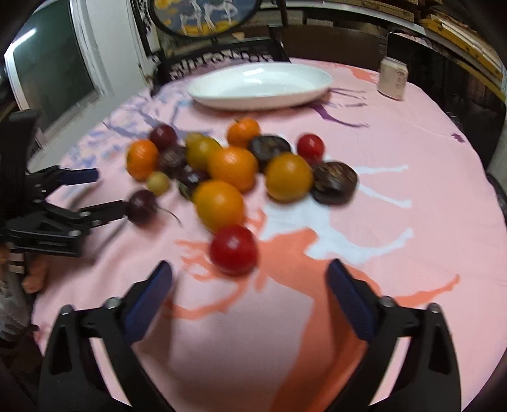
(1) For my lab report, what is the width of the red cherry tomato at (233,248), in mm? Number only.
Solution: 30
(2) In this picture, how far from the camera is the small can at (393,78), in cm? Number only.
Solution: 25.0
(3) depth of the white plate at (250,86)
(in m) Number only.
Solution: 0.328
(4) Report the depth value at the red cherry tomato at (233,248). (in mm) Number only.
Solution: 112
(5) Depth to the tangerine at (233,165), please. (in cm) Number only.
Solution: 14.8
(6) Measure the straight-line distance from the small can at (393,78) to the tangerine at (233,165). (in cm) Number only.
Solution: 39.5
